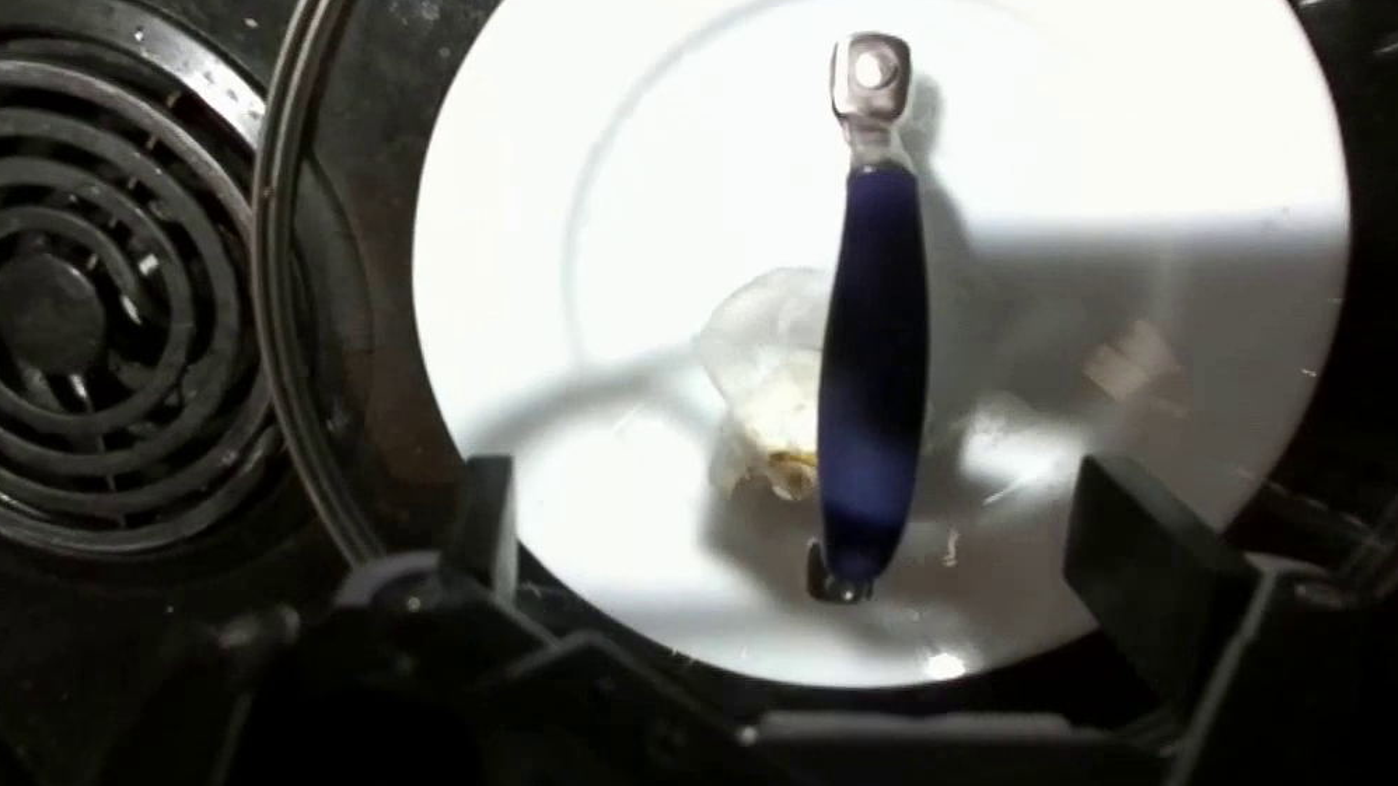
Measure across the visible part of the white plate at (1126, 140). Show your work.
True span ≈ 22.7 cm
Edges: (413, 279), (1342, 279)
Apparent span = 1342 - 413 = 929 px
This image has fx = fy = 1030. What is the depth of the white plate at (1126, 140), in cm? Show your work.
Distance = focal length × true span / apparent span = 1030 × 22.7 / 929 = 25.2 cm
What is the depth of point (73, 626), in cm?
34.7
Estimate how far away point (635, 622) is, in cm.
29.7
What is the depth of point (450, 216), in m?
0.264
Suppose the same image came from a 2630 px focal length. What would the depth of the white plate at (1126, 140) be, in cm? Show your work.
Distance = focal length × true span / apparent span = 2630 × 22.7 / 929 = 64.3 cm
